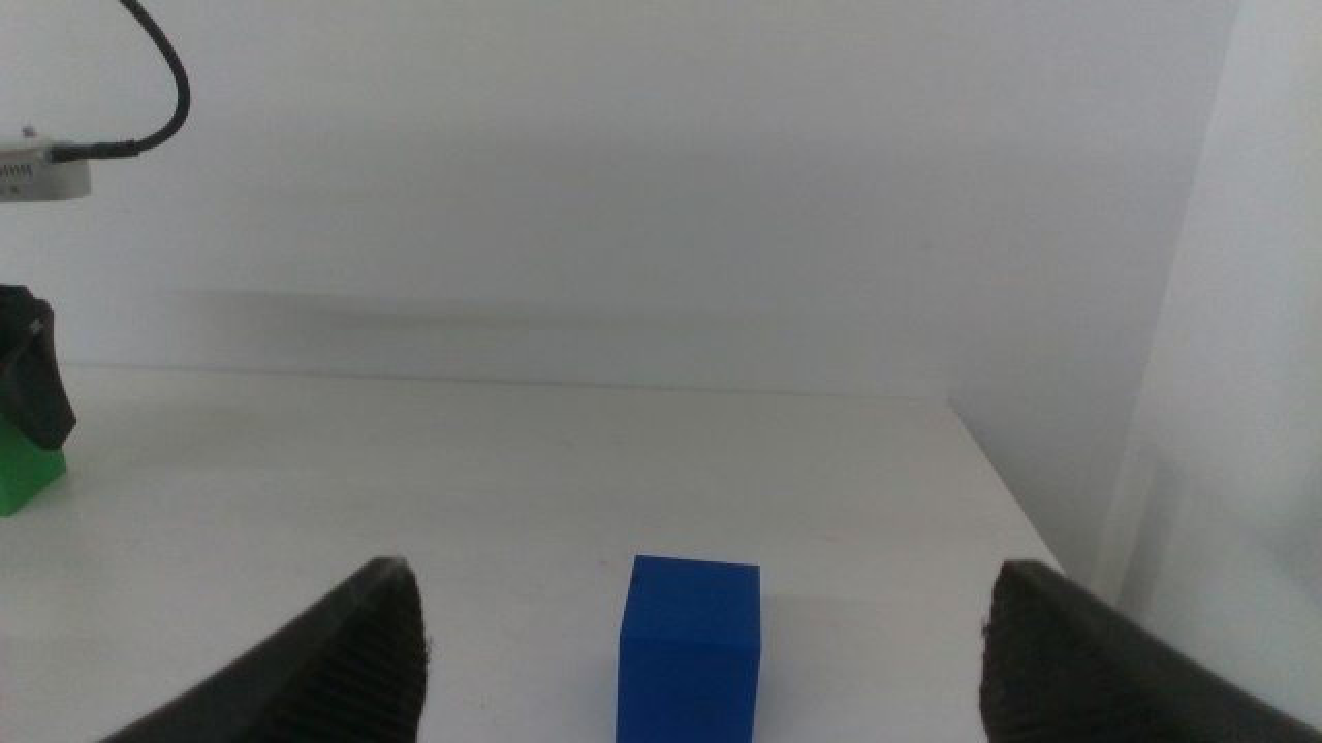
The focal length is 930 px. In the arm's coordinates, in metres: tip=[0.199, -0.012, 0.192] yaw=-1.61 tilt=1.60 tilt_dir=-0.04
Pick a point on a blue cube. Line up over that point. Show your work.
Blue cube: at (693, 644)
Spot straight below the gripper: below the picture
Gap right in the picture ~ 0.008 m
Gap up in the picture ~ 0.173 m
Picture right, in the arm's axes = (cos(yaw), sin(yaw)) = (cos(-1.61), sin(-1.61)) = (-0.039, -0.999)
Picture up, in the arm's axes = (-sin(yaw), cos(yaw)) = (0.999, -0.039)
Move = gap right * picture right + gap up * picture up = 0.008 * (-0.039, -0.999) + 0.173 * (0.999, -0.039) = (0.173, -0.015) m
Goal = tip + move = (0.199, -0.012) + (0.173, -0.015) = (0.372, -0.027) m
Length of the move = sqrt(0.173**2 + (-0.015)**2) = 0.174 m
Lined up before the move (within 0.02 m)? 0.174 >= 0.02, so no
